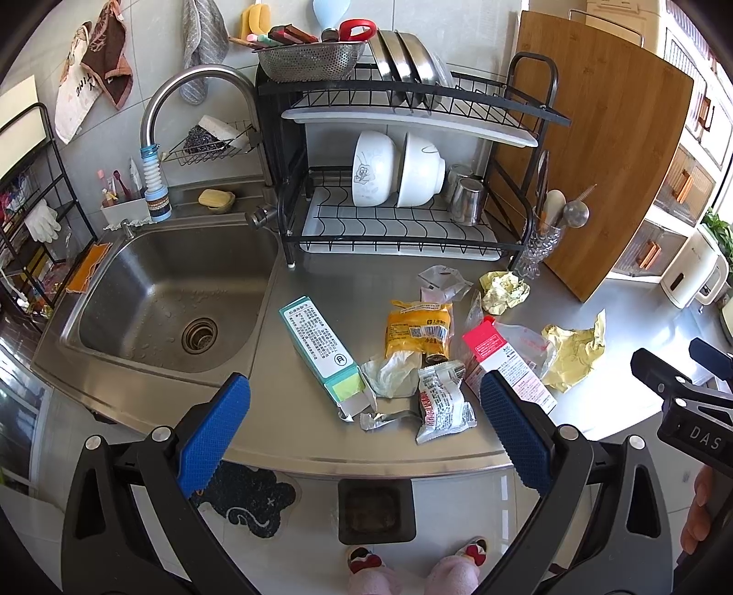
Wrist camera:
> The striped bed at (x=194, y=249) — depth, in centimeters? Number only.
striped bed not visible
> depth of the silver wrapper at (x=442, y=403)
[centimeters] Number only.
29.1
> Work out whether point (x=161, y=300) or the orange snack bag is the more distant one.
point (x=161, y=300)
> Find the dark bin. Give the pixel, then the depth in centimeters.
(x=377, y=511), 70.6 centimetres
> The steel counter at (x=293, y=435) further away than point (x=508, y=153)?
no
